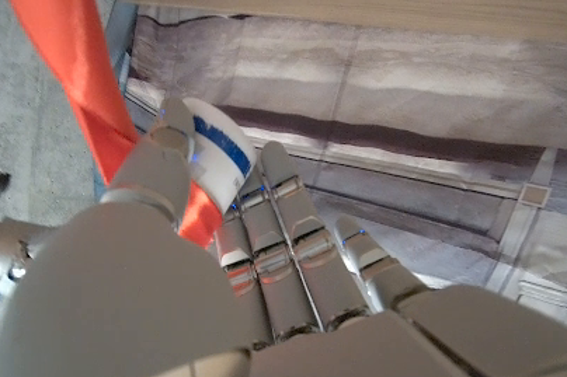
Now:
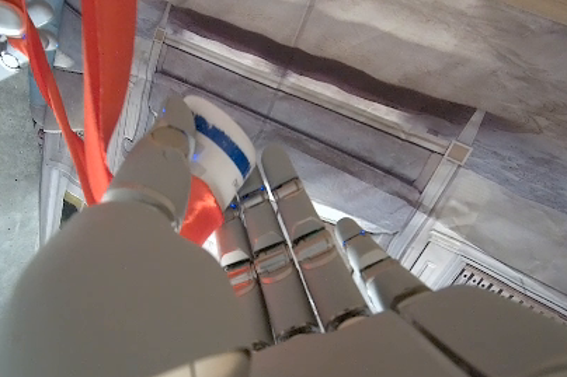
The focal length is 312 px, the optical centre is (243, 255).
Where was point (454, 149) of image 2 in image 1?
[528, 192]
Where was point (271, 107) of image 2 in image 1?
[316, 177]
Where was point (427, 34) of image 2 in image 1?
[470, 85]
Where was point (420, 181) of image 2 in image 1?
[495, 230]
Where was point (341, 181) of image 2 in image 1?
[403, 240]
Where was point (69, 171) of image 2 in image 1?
hidden
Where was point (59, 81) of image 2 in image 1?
hidden
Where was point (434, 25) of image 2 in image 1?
[476, 76]
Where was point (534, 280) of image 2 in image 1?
out of view
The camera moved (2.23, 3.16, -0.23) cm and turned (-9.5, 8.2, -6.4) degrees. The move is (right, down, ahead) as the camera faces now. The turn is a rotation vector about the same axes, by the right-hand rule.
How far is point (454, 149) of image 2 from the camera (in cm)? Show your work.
Same point in image 1: (528, 192)
Lens distortion: small, but non-square pixels can throw off triangulation
Depth ≈ 45.3 cm
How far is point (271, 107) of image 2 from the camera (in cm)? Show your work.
Same point in image 1: (316, 177)
Lens distortion: small, but non-square pixels can throw off triangulation
Depth ≈ 57.1 cm
